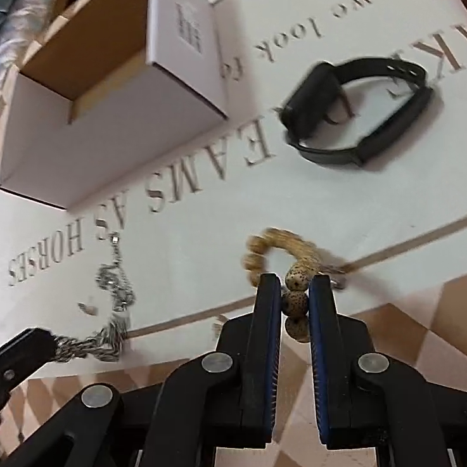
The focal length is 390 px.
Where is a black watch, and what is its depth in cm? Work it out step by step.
Location: (315, 94)
Edge pixels: (312, 68), (396, 140)
Apparent span = √((396 − 312)² + (140 − 68)²) = 111 px
Real span ≈ 5.4 cm
Distance = focal length × real span ÷ apparent span = 390 × 5.4 ÷ 111 = 19.0 cm
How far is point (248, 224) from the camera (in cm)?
21.7
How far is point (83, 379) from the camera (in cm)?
24.2
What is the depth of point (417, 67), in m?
0.180
